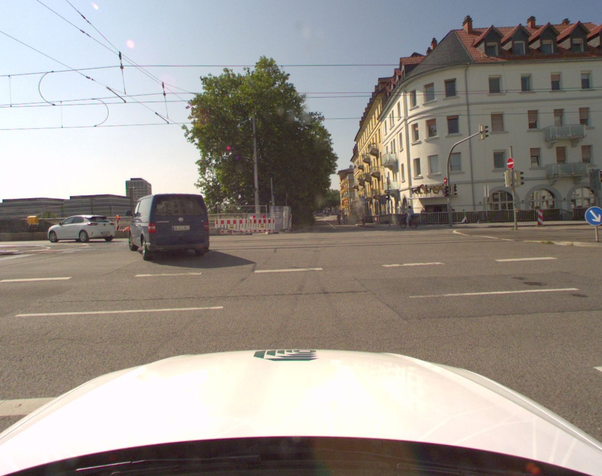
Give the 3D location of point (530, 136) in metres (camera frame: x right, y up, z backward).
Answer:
(20.61, 9.13, -34.98)

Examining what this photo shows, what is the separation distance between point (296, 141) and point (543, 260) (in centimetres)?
3095

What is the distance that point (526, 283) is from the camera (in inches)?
286

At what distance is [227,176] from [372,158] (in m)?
36.5

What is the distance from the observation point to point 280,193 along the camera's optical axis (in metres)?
34.8

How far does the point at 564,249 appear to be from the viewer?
37.1 feet

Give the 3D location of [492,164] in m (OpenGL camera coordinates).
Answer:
(17.14, 6.63, -34.97)

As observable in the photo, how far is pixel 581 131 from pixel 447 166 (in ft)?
37.3

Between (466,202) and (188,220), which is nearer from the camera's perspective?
(188,220)

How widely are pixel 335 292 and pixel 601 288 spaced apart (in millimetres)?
4418

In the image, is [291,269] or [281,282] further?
[291,269]

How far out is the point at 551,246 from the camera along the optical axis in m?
12.1

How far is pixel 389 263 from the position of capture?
31.8 feet

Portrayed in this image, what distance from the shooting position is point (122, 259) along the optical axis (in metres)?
11.5

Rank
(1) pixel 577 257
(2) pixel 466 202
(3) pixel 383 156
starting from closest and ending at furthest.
(1) pixel 577 257 → (2) pixel 466 202 → (3) pixel 383 156

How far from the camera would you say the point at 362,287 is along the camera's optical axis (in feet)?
23.6

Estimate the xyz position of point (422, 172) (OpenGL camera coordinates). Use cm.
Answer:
(1170, 638, -3741)

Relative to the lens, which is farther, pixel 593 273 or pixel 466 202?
pixel 466 202

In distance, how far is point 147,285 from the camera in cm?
767

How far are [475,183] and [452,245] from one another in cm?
2524

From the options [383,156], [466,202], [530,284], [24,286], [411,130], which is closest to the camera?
[530,284]

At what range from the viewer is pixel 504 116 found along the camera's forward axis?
35.0 metres

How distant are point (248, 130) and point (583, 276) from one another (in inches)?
1138
